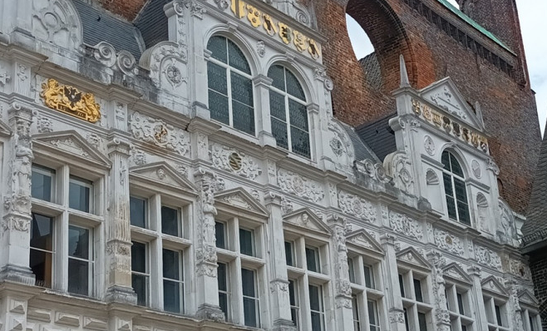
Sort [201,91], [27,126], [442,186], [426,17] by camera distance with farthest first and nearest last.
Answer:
[426,17], [442,186], [201,91], [27,126]

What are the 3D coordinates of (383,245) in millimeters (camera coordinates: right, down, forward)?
(2007, 1471, 17311)

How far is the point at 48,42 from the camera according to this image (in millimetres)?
12233

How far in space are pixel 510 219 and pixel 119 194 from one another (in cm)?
1280

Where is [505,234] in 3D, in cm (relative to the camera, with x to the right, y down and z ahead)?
(531, 158, 2194)

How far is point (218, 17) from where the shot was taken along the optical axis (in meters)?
15.4

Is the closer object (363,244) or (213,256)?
(213,256)

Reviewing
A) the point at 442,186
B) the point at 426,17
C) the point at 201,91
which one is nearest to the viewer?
the point at 201,91

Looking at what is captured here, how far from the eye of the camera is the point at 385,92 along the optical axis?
24.3 meters

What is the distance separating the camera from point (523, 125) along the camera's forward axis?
92.3ft

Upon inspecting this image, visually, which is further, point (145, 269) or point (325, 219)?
point (325, 219)

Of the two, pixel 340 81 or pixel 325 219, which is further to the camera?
pixel 340 81

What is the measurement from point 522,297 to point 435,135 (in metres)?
4.31

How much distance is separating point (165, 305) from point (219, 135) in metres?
2.87

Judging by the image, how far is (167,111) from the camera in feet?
44.3

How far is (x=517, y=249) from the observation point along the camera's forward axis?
2207 cm

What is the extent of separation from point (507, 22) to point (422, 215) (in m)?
13.7

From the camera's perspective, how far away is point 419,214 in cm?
1872

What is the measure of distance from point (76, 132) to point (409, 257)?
8.14 meters

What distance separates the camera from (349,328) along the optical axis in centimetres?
1555

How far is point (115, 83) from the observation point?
1266 cm

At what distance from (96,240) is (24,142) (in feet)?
5.51

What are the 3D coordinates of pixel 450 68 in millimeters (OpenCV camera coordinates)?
(4844, -2658, 26066)
